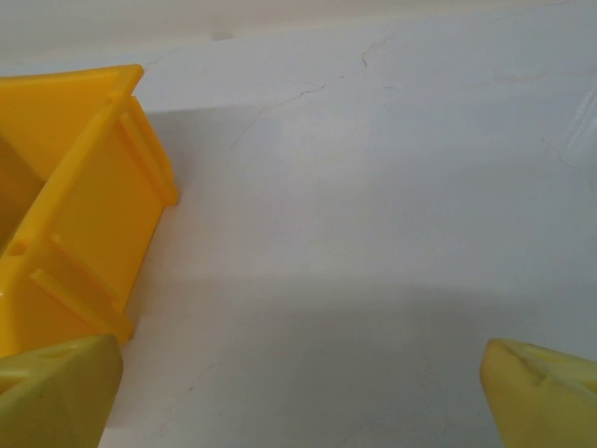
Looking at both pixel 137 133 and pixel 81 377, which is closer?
pixel 81 377

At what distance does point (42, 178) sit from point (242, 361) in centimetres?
20.2

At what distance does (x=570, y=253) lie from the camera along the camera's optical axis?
0.177 metres

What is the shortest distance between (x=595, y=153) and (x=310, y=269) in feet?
0.601

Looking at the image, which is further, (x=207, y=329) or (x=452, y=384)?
(x=207, y=329)

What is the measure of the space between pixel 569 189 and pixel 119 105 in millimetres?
241

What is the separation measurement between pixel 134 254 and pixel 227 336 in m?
0.068

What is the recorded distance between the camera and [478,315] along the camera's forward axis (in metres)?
0.164

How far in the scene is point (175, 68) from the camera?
0.360 metres

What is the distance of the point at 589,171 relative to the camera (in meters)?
0.207

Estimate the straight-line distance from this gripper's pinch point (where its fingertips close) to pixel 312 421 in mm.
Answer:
69

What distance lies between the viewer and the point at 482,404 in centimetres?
14.1

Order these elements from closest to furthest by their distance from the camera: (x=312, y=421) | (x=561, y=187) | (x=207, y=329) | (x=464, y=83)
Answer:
(x=312, y=421) < (x=207, y=329) < (x=561, y=187) < (x=464, y=83)

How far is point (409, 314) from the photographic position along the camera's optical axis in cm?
16.9

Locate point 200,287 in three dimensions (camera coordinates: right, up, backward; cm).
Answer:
(-5.1, -3.4, -19.4)

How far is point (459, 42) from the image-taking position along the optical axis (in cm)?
31.7

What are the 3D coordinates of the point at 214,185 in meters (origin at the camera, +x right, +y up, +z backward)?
(-0.055, 0.026, -0.244)

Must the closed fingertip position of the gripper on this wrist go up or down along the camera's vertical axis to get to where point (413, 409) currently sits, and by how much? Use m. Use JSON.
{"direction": "down", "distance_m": 0.040}

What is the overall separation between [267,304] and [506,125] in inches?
7.70

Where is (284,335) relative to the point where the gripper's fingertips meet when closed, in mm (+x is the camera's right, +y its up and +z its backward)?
(-7, -18, -77)

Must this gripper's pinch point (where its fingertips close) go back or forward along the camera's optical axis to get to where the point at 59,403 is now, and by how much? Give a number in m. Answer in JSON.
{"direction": "back", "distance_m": 0.022}

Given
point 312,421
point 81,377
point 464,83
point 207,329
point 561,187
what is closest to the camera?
point 81,377

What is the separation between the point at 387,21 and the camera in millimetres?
361

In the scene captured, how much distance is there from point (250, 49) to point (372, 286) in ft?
0.944

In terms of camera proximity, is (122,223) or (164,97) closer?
(122,223)

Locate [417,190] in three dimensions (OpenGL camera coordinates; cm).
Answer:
(7.1, 2.0, -21.6)

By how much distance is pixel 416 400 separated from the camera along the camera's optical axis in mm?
145
